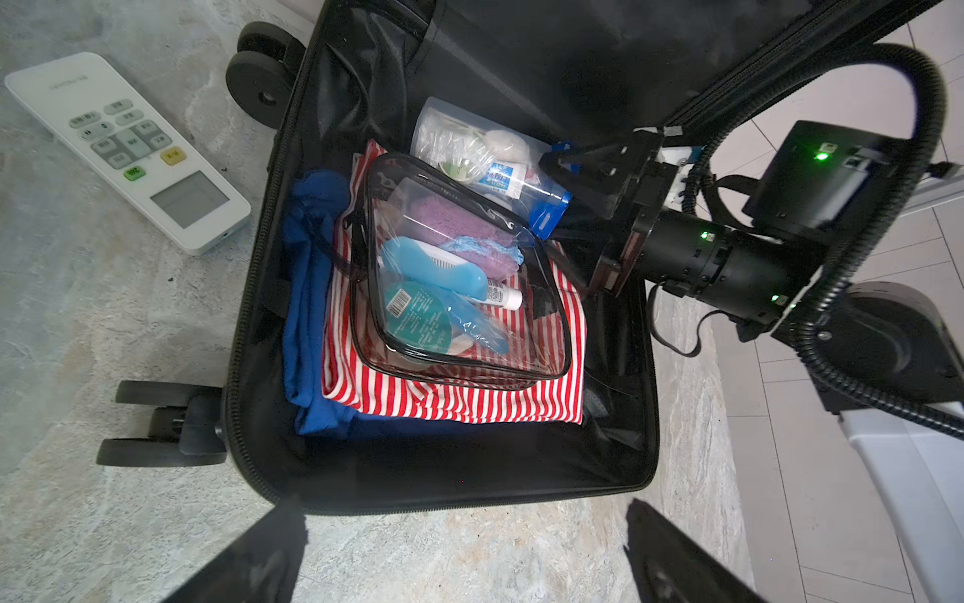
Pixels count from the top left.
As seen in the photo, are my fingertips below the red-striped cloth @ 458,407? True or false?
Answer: true
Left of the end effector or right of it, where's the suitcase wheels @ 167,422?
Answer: left
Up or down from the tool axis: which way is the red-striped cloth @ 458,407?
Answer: down
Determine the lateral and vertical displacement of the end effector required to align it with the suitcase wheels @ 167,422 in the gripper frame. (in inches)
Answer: 6.5 in to the left, 1.8 in down
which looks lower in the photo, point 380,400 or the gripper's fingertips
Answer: the gripper's fingertips
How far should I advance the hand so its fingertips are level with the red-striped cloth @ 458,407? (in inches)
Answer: 5.4 in
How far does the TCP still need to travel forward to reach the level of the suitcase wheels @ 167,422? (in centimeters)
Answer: 8.2 cm
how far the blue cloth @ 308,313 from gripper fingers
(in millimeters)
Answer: 149 mm
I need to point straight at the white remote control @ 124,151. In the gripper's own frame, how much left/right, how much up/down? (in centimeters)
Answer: 22.2 cm to the left, 7.8 cm up
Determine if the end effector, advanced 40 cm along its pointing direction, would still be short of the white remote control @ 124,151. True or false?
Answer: false
